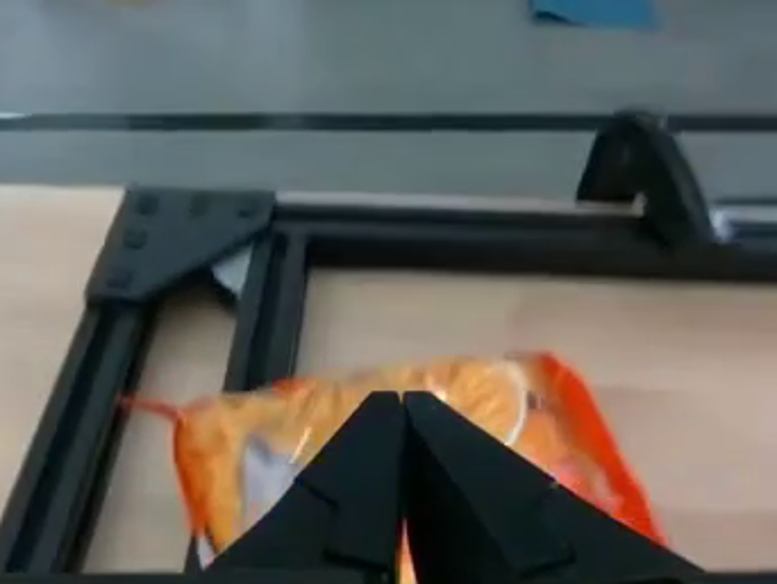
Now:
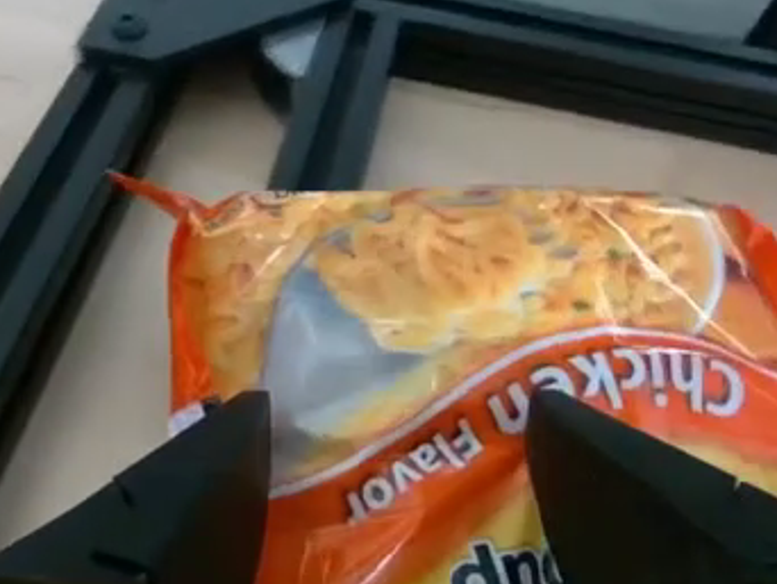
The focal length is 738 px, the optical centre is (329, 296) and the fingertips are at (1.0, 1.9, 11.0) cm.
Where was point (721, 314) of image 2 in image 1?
[521, 440]
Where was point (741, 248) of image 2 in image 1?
[541, 385]
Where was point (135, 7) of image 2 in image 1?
[121, 262]
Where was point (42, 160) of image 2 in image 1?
[71, 382]
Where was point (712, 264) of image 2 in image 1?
[517, 403]
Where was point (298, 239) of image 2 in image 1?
[251, 421]
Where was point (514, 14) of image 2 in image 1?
[386, 218]
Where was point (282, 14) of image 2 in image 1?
[223, 248]
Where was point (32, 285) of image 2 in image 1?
[76, 475]
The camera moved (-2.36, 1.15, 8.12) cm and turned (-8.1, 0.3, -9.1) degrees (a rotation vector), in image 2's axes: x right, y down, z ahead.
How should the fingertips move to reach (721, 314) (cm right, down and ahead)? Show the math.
Same point in image 1: (521, 440)
Lens distortion: small
Without the rotation = (521, 440) rotated by (8.1, -0.3, 9.1) degrees = (497, 362)
Parallax in x = 497 − 721 = -224 px
Pixels from centre = 497 − 329 = 168 px
Depth = (focal length × move right − pixels from centre × move ahead) / parallax = (738 × (-2.36) − 168 × 8.12) / (-224) = (-1741.68 − 1364.16) / (-224) = -3105.84 / (-224) = 13.9 cm
Right of the camera = (x − centre x) × depth / focal length = (721 − 329) × 13.9 / 738 = 7.4 cm
Down from the camera = (y − centre y) × depth / focal length = (314 − 296) × 13.9 / 738 = 0.3 cm
From the fingertips = (right, down, depth) − fingertips = (7.4, 0.3, 13.9) − (1.0, 1.9, 11.0) = (6.4, -1.6, 2.9) cm
If I closed now, would that point be between the fingertips? no
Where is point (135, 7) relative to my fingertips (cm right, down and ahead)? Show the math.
Same point in image 1: (121, 262)
Lens distortion: small
Without the rotation = (121, 262) rotated by (8.1, -0.3, 9.1) degrees = (129, 123)
Parallax in y = 123 − 7 = 116 px
Pixels from centre = 123 − 296 = -173 px
Depth = (focal length × move down − pixels from centre × move ahead) / parallax = (738 × 1.15 − (-173) × 8.12) / 116 = (848.7 − (-1404.76)) / 116 = 2253.46 / 116 = 19.4 cm
Right of the camera = (x − centre x) × depth / focal length = (135 − 329) × 19.4 / 738 = -5.1 cm
Down from the camera = (y − centre y) × depth / focal length = (7 − 296) × 19.4 / 738 = -7.6 cm
From the fingertips = (right, down, depth) − fingertips = (-5.1, -7.6, 19.4) − (1.0, 1.9, 11.0) = (-6.1, -9.5, 8.4) cm
If I closed now, would that point be between the fingertips? no
